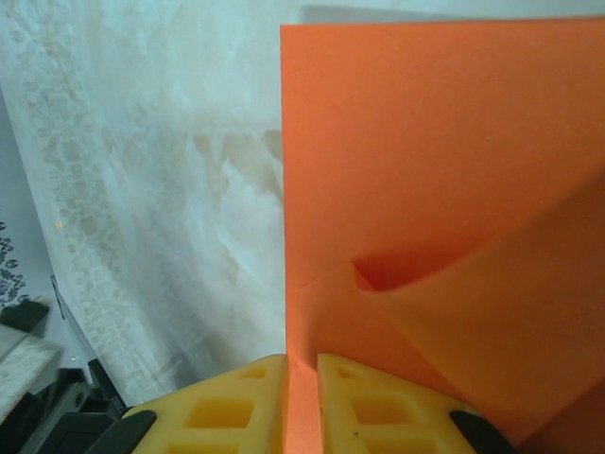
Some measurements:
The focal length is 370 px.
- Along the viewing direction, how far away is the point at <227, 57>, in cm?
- 9.1 cm
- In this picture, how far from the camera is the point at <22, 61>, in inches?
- 11.1 in
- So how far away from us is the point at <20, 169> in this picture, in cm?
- 47.8 cm
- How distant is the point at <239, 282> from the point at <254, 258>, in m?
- 0.015 m
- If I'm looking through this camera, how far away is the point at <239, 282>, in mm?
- 117 mm
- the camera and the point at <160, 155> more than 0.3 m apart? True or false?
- false
